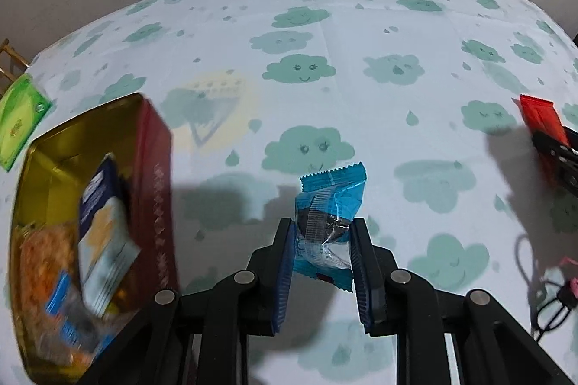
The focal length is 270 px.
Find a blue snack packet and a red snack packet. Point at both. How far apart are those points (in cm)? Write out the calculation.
Blue snack packet: pixel (330, 199), depth ≈ 11.6 cm
Red snack packet: pixel (539, 113), depth ≈ 21.1 cm
Offset across the image ≈ 23.6 cm
Depth offset = 21.1 − 11.6 = 9.5 cm
Straight-line distance = √(offset across the image² + depth offset²) = √(23.6² + 9.5²) = 25.4 cm
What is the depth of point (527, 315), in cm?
13.4
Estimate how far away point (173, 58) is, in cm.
25.8
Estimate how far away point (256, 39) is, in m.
0.270
